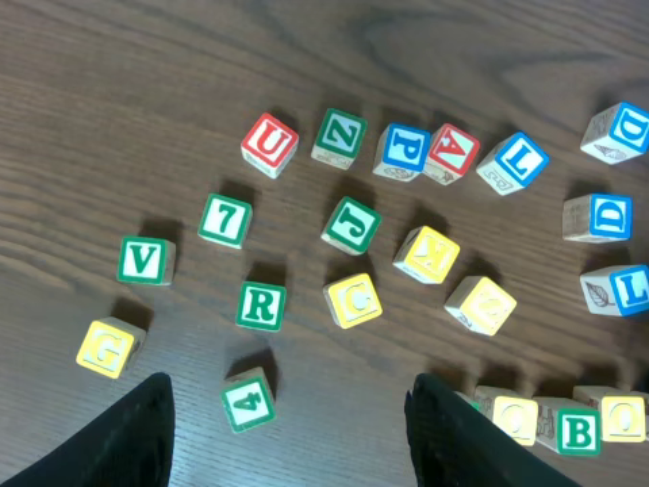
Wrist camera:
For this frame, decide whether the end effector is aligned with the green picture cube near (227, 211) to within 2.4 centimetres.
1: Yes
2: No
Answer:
2
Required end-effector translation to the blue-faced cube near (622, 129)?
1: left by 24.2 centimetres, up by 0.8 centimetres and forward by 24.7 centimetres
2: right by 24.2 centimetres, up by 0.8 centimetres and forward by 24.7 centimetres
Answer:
2
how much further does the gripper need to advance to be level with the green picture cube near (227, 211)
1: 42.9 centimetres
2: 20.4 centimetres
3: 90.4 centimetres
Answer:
2
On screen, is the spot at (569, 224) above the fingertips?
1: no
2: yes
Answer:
2
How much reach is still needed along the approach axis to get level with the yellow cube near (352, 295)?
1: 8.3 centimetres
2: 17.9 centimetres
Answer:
2
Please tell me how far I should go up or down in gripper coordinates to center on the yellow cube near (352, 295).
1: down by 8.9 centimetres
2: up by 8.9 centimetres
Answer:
1
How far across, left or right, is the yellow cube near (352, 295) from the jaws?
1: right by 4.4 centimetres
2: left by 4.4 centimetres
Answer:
1
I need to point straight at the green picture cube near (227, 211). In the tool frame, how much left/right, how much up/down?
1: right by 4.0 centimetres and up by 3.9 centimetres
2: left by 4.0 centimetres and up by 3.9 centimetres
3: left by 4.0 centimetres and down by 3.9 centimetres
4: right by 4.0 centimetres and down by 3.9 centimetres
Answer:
3
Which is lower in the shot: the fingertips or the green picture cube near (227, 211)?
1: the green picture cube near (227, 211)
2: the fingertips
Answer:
2
